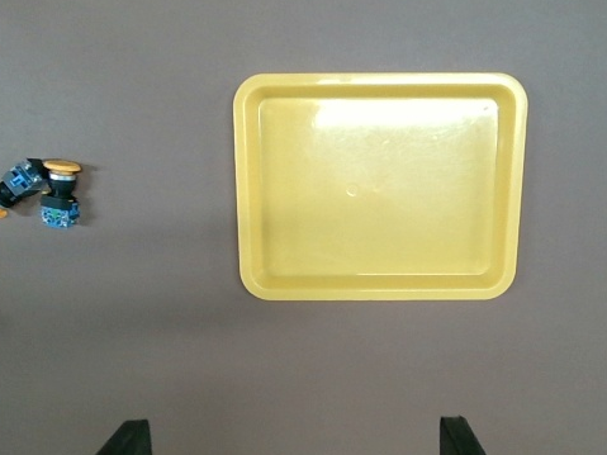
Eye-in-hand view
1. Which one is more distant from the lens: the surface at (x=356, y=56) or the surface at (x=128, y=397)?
The surface at (x=128, y=397).
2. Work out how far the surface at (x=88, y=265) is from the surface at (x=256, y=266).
22.0cm.
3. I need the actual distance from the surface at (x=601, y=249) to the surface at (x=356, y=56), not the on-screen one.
38.2cm.
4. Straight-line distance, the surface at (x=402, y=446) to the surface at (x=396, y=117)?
43.4cm.
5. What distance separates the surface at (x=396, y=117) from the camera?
58.2cm.
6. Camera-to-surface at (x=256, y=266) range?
60.4cm.
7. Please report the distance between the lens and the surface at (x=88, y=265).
63.7cm.
